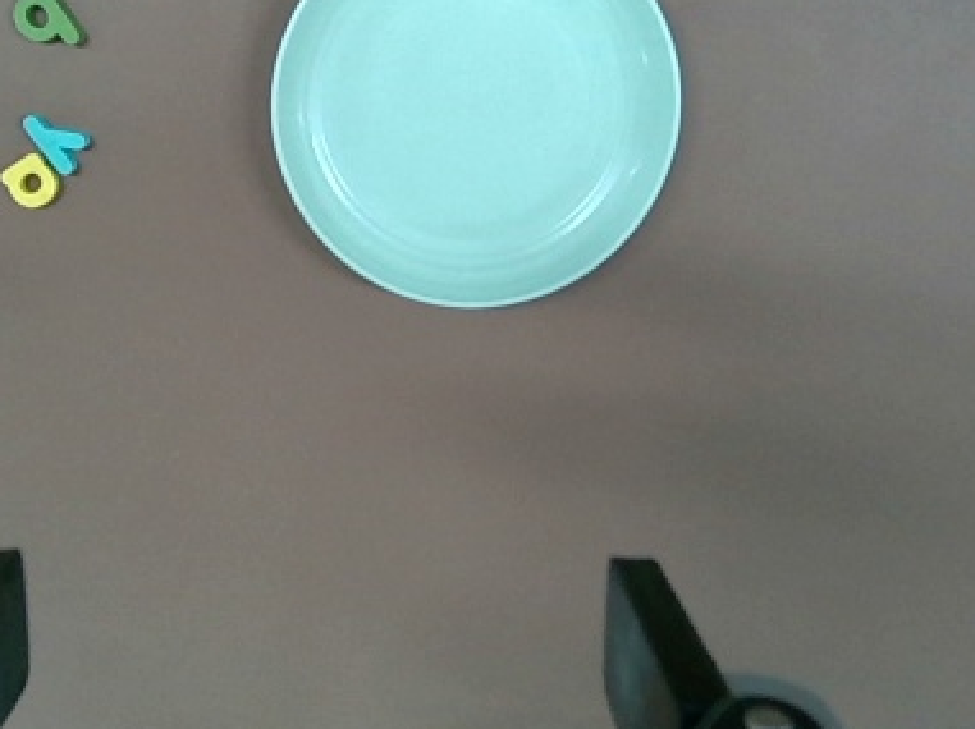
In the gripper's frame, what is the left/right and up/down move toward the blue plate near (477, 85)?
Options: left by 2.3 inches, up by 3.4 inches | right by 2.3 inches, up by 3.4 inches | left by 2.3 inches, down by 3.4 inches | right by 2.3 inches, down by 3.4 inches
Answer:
right by 2.3 inches, up by 3.4 inches
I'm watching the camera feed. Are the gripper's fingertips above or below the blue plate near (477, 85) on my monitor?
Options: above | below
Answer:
below
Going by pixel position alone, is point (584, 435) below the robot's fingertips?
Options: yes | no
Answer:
no
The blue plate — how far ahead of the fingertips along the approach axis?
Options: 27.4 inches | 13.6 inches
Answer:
13.6 inches
